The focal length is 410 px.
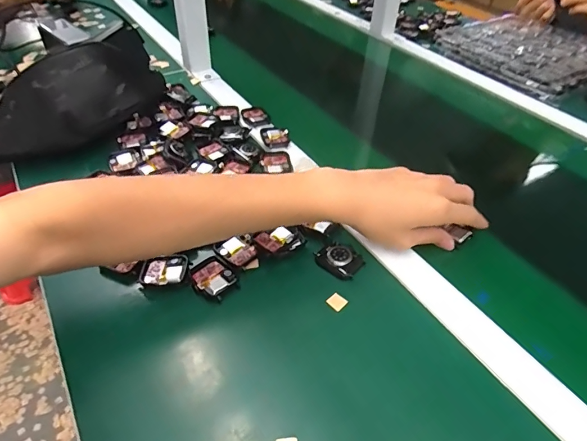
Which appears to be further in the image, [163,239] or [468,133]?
[468,133]

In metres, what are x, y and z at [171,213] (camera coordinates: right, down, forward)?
(-0.097, -0.006, 0.325)

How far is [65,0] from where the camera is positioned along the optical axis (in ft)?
3.03

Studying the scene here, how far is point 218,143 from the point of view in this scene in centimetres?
55.4

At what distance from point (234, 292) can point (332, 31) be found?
1486 mm

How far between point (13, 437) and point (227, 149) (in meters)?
0.94

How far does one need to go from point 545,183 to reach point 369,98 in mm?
577

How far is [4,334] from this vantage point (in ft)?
3.83

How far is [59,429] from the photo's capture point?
0.99 meters

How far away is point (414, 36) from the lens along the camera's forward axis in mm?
923

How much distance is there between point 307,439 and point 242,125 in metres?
0.42

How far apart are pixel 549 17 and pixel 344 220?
2.964 feet

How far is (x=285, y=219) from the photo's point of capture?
1.222ft

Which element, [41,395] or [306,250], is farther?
[41,395]

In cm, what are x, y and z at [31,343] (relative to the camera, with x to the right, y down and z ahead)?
(-73.2, 34.4, 114.6)

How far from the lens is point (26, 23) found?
3.061 ft

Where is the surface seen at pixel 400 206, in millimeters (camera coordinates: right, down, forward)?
(98, -13, 376)

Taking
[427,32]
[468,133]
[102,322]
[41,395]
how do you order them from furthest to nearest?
[468,133], [41,395], [427,32], [102,322]

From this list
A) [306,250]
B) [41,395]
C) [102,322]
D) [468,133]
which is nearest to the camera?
[102,322]

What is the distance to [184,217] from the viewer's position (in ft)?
1.09

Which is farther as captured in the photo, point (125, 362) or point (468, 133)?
point (468, 133)

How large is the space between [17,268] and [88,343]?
0.10 meters

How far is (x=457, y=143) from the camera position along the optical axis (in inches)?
47.32
